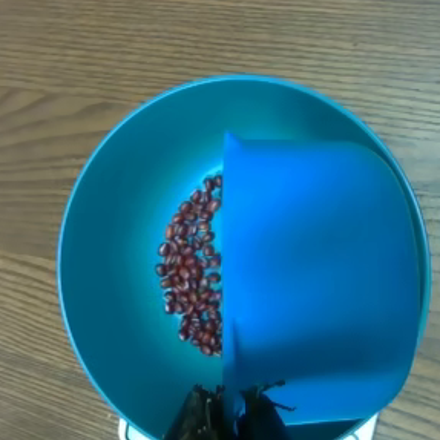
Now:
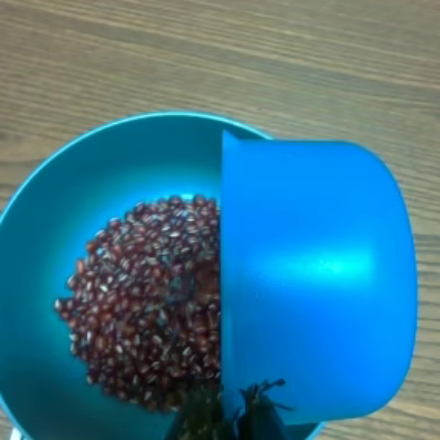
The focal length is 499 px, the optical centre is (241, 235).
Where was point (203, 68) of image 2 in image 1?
[292, 6]
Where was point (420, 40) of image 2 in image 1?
out of view
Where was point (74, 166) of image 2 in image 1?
[135, 141]
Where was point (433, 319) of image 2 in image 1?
out of view
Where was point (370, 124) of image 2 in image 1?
out of view
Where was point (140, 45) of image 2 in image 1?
out of view
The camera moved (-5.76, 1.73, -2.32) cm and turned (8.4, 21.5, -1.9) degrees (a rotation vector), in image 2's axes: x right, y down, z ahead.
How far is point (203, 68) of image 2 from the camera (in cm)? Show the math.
Same point in image 1: (292, 6)
Lens distortion: small
Corrected for the turn = (292, 6) rotated by (-8.4, -21.5, 1.9) degrees = (110, 84)
Disparity in x = 110 - 203 = -93 px
Pixels from centre = 110 - 241 = -131 px
Depth = (focal length * move right - pixels from centre * move ahead) / disparity = (499 * (-5.76) - (-131) * (-2.32)) / (-93) = (-2874.24 - 303.92) / (-93) = -3178.16 / (-93) = 34.2 cm
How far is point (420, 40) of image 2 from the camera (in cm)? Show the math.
Same point in image 1: out of view, so can't triangulate
Depth by eye ~ 36.2 cm
